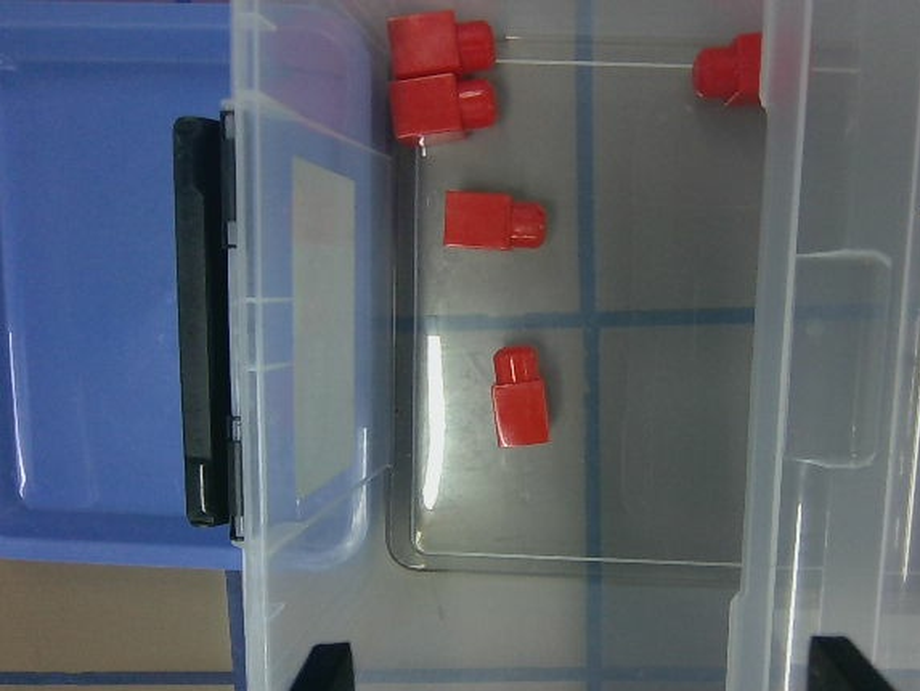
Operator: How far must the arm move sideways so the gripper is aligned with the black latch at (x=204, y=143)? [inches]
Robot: 5.7 inches left, more or less.
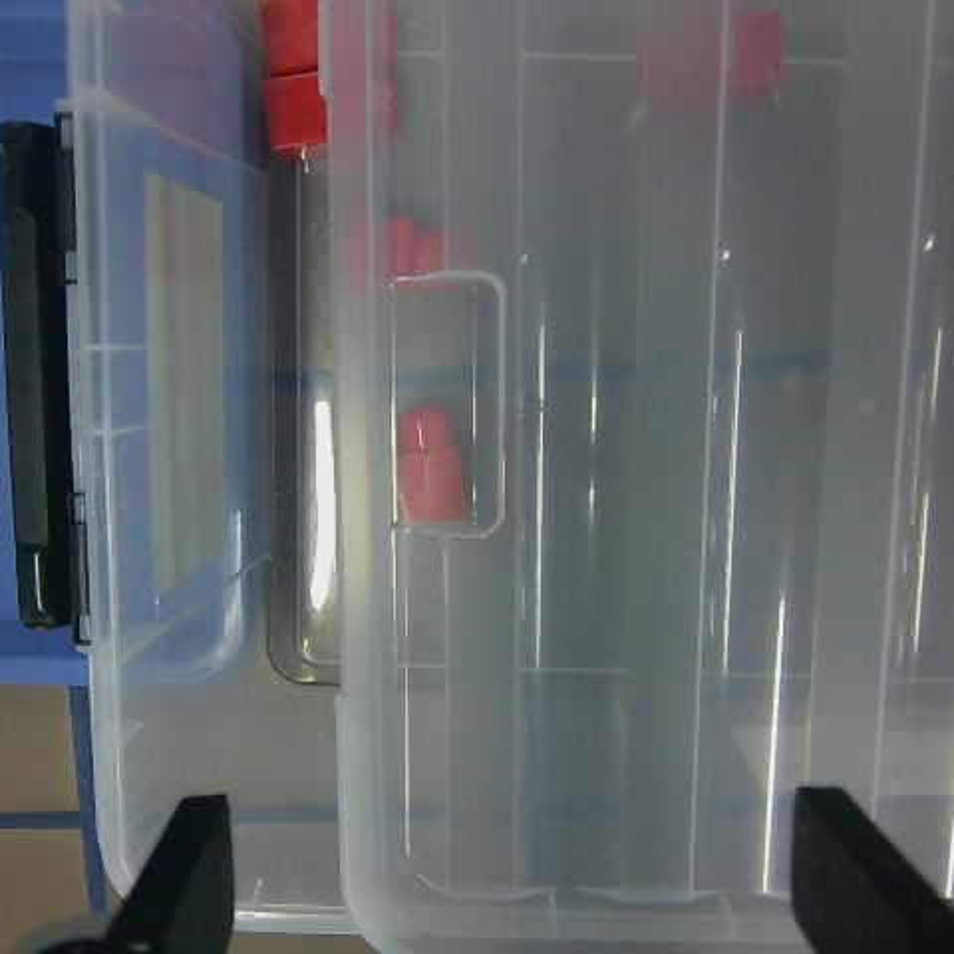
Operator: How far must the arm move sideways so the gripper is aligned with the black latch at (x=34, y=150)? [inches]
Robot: 5.8 inches left, more or less.
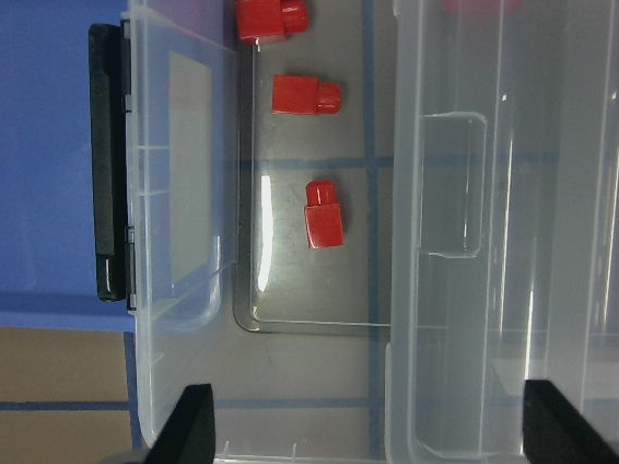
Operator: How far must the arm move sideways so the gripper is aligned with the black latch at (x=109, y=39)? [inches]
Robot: 5.7 inches left, more or less.
